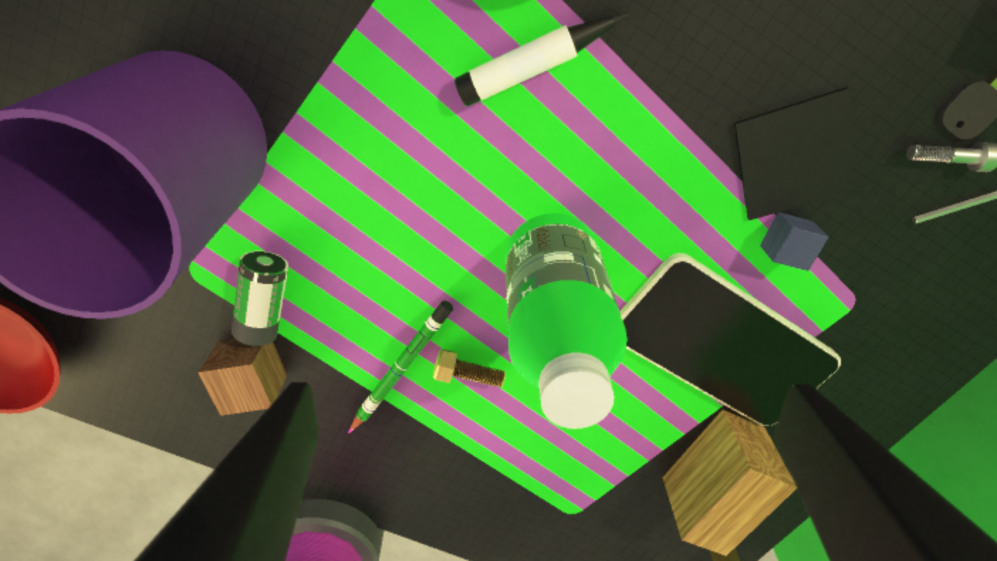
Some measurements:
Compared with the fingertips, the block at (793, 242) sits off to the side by 15.6 centimeters right.
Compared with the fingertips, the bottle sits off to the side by 2.3 centimeters right.
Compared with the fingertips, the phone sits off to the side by 13.4 centimeters right.
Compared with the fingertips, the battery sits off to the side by 13.8 centimeters left.
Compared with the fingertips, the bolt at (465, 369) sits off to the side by 2.5 centimeters left.
